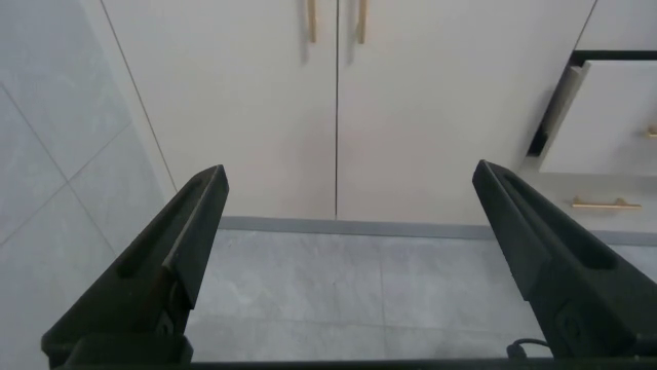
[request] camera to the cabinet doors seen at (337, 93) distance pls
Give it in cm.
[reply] 66.0 cm
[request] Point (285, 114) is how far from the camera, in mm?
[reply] 699 mm
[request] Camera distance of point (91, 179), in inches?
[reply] 24.2 in
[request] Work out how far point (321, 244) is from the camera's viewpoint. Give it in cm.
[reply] 97.6 cm
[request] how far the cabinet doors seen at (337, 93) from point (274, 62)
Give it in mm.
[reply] 132 mm
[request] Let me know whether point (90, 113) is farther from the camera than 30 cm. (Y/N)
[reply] Y
